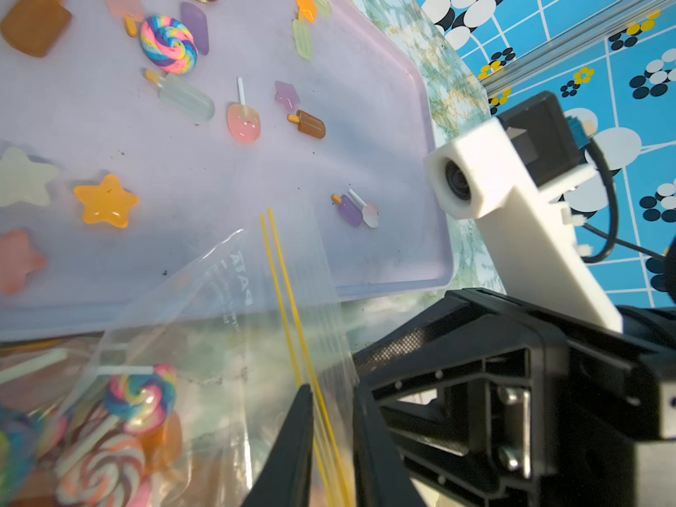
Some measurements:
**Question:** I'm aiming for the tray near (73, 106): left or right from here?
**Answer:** left

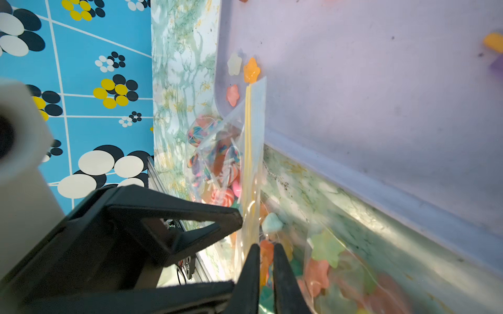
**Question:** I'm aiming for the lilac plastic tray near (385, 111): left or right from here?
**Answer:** right

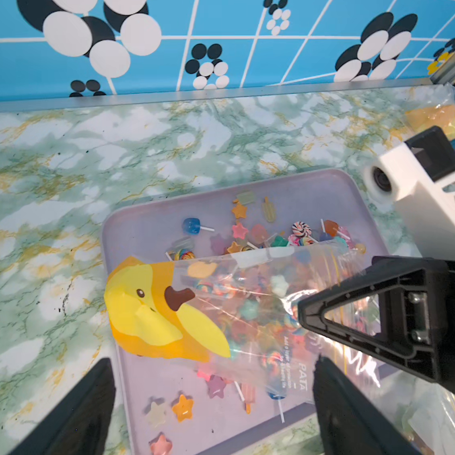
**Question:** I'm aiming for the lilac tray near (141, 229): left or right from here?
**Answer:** left

